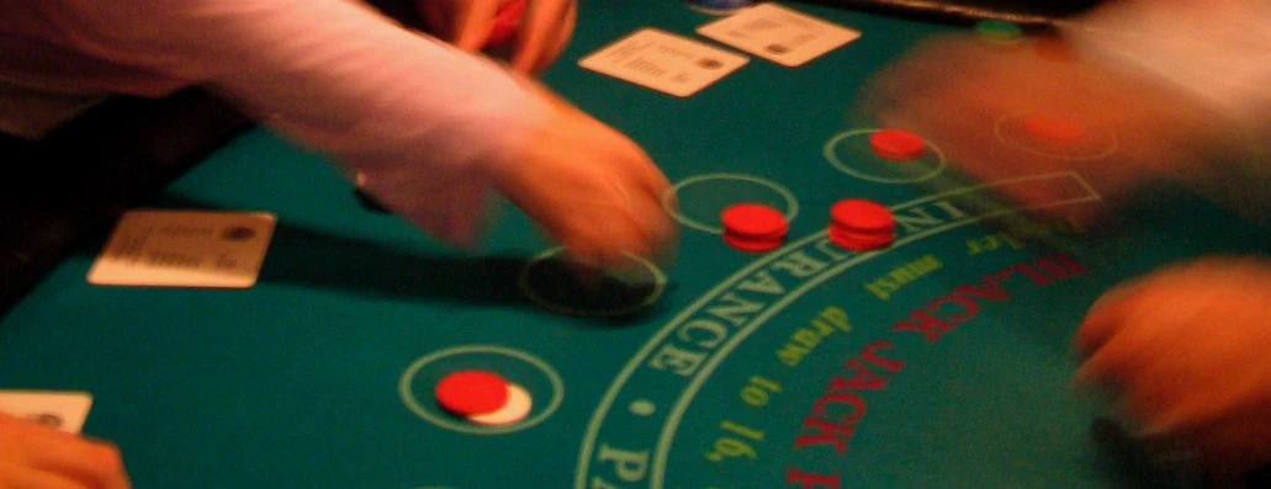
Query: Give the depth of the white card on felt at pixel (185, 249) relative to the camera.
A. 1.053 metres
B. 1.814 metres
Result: A
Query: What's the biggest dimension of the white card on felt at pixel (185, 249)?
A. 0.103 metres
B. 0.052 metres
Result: A
